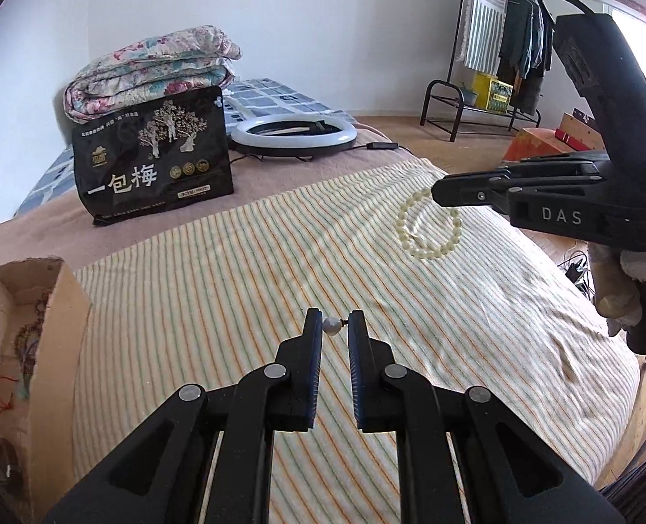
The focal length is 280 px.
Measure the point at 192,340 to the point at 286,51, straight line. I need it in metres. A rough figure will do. 1.67 metres
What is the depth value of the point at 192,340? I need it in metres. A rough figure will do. 0.21 metres
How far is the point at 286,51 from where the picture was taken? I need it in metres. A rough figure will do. 1.26 metres
